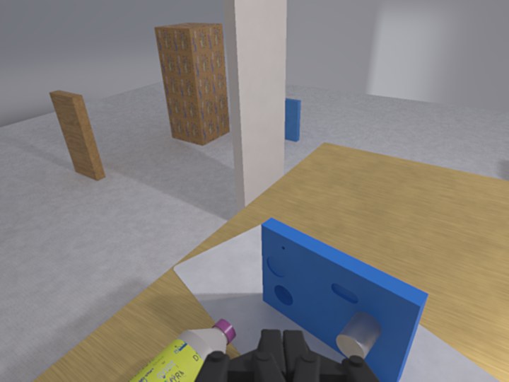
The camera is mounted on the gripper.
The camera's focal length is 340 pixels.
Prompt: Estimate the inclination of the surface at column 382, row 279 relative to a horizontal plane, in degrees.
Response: Around 0°

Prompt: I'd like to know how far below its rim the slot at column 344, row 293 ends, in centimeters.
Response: Around 0.6 cm

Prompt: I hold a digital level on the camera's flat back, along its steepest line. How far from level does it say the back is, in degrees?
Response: Around 59°

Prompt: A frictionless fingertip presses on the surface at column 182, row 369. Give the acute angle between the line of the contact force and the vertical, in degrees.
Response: Around 24°

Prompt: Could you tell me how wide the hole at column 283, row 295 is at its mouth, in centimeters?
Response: Around 3.3 cm

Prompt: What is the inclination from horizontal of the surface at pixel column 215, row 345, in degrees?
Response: Around 51°

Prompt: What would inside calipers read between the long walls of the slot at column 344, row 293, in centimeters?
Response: Around 1.7 cm

